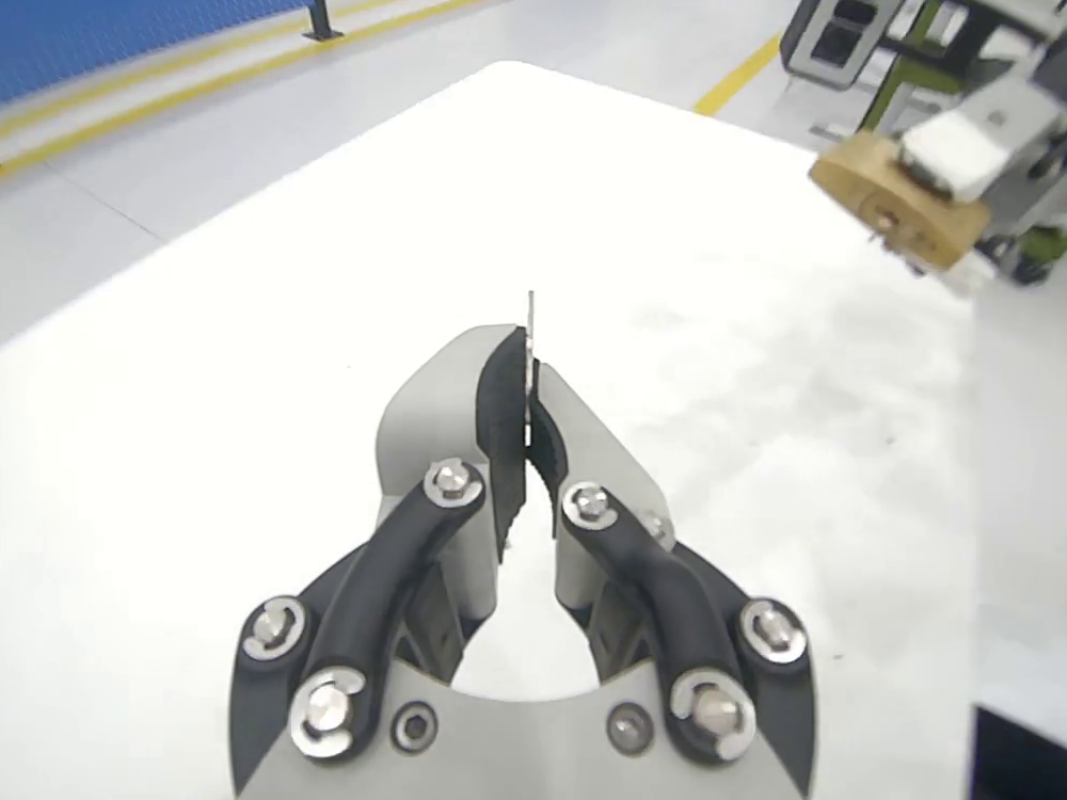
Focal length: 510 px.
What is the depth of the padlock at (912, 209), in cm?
13.3
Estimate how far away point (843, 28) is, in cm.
21.1
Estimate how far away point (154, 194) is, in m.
1.406
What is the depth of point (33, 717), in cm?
19.7
